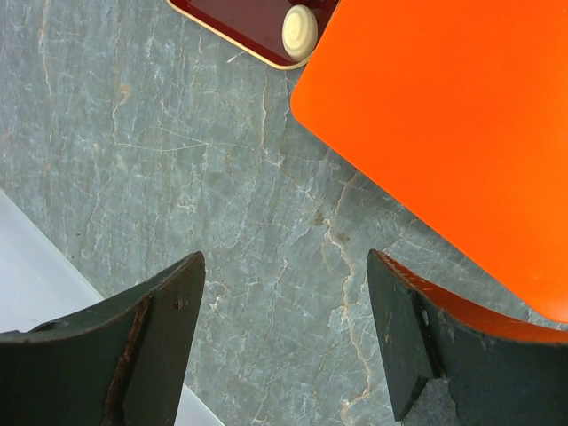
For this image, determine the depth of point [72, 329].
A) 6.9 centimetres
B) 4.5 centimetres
A)

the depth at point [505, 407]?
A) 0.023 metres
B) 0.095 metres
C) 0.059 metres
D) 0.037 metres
C)

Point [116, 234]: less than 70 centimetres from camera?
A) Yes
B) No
A)

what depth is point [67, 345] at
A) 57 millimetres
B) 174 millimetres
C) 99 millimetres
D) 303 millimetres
A)

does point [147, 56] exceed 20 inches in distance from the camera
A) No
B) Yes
A)

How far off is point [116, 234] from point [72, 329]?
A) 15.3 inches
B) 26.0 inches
A)

